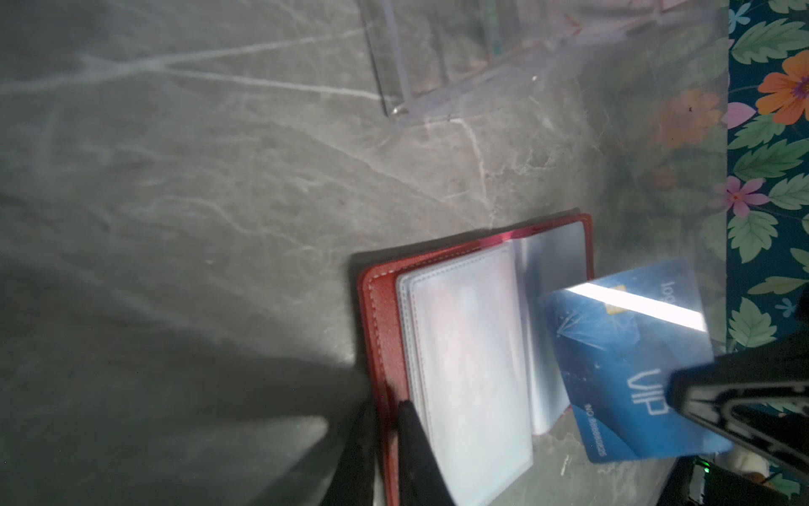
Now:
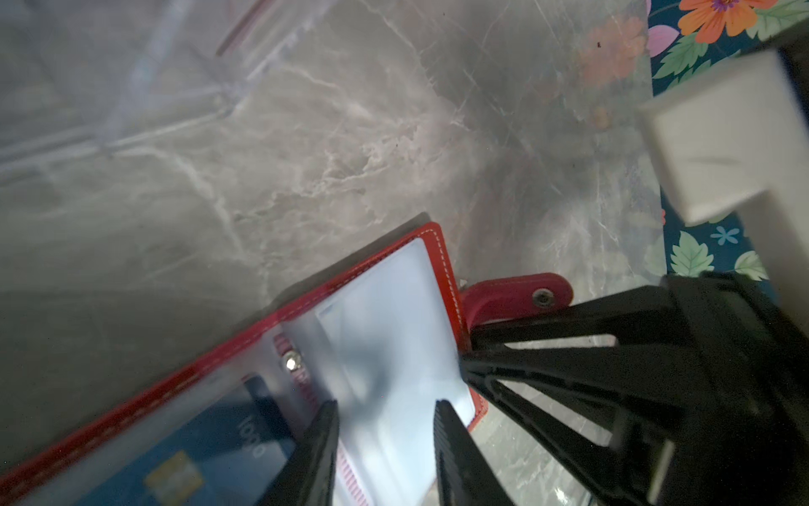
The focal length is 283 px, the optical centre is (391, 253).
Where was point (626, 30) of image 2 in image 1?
[711, 101]
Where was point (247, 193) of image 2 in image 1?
[493, 161]
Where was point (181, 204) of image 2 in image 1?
[467, 158]
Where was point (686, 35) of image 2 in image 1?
[763, 114]
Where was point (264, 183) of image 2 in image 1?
[500, 157]
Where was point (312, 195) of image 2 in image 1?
[519, 173]
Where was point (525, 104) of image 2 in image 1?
[637, 145]
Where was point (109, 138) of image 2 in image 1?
[448, 110]
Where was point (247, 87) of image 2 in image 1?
[502, 95]
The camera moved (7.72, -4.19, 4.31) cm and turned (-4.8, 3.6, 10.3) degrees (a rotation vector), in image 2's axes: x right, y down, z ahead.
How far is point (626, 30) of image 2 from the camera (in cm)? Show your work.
Same point in image 1: (711, 101)
Lens distortion: small, but non-square pixels can throw off triangulation
Depth by eye ≈ 33.7 cm
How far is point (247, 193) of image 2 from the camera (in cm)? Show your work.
Same point in image 1: (493, 161)
Lens distortion: small
Without the rotation = (493, 161) rotated by (4.8, -3.6, -10.3) degrees = (456, 120)
Shift in x = 456 − 247 = 209 px
Pixels from centre = 456 − 391 = 65 px
Depth = (focal length × move right − pixels from centre × move ahead) / shift = (283 × 7.72 − 65 × 4.31) / 209 = (2184.76 − 280.15) / 209 = 1904.61 / 209 = 9.1 cm
